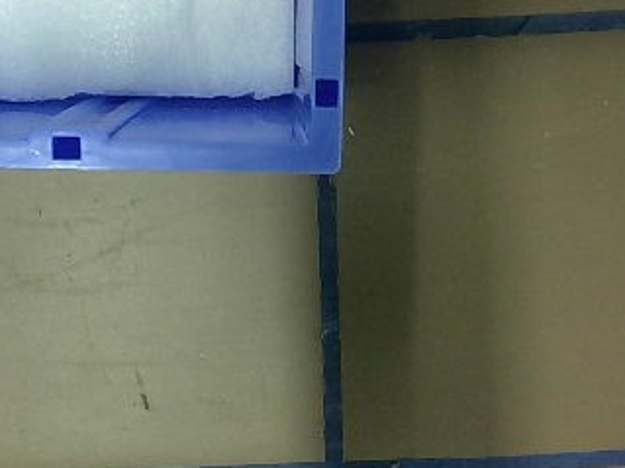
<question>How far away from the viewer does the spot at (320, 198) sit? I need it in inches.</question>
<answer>Maybe 18.8 in.</answer>
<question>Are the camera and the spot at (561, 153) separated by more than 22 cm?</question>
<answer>yes</answer>
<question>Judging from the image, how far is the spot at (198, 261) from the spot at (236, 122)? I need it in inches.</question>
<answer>roughly 4.6 in</answer>
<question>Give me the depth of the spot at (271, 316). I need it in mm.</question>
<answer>490 mm or so.</answer>
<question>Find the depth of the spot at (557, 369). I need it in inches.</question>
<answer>20.0 in.</answer>
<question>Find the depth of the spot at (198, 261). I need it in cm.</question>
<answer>Around 48.1 cm.</answer>
